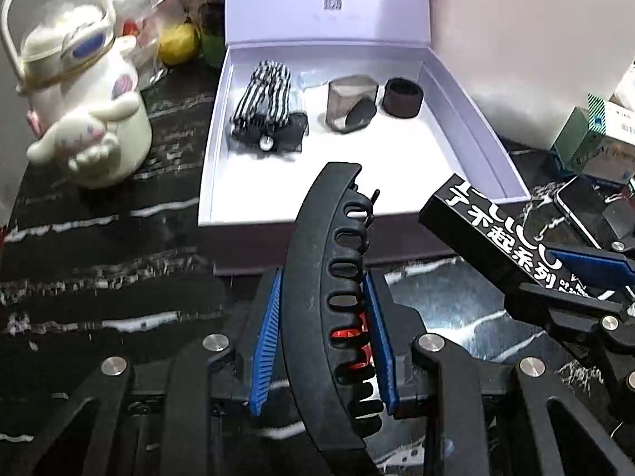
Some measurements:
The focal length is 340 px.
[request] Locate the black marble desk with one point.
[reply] (x=99, y=281)
